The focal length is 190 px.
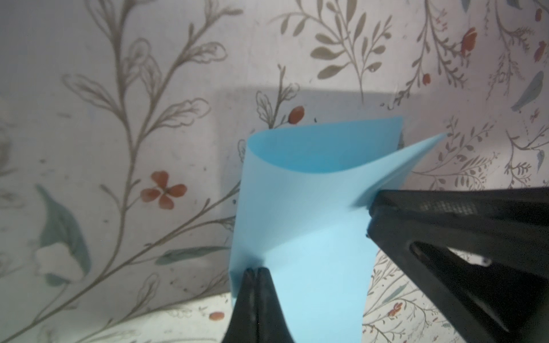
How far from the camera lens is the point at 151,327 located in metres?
0.09

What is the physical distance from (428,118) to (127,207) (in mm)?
151

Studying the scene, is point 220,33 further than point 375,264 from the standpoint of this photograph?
No

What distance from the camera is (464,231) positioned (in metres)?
0.07

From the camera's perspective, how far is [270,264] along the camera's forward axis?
0.317 ft

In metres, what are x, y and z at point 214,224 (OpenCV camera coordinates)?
(-0.018, 0.022, 0.081)

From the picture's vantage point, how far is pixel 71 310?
0.235 feet

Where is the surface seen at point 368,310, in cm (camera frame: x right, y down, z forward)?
(8.7, 10.3, 15.0)

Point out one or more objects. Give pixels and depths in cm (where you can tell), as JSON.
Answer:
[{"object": "paper", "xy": [303, 246], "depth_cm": 10.0}, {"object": "mat", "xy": [311, 166]}]

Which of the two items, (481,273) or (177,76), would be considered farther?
(481,273)

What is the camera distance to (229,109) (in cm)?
6.9

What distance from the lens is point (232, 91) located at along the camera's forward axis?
6.8 centimetres

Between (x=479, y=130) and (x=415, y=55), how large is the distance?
85 mm

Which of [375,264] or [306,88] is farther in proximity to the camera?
[375,264]

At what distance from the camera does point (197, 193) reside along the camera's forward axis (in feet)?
0.24

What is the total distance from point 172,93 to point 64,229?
5.5 centimetres

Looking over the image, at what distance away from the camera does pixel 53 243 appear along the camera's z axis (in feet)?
0.21
